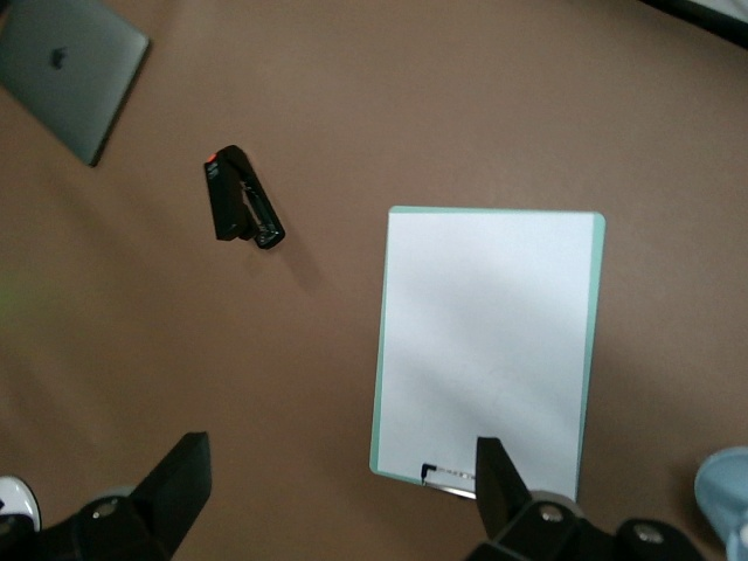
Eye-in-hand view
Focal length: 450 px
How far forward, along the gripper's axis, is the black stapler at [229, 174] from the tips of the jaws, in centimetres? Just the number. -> 38.6
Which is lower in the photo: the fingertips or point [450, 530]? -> Point [450, 530]
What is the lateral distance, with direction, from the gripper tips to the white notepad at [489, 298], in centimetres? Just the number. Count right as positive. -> 13.2
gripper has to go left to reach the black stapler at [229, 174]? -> Yes
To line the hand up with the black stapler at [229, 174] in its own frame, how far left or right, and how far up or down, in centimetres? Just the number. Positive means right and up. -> (-15.8, 14.3)
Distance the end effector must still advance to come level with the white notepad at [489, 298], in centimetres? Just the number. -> 31.3
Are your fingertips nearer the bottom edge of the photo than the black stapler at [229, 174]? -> Yes
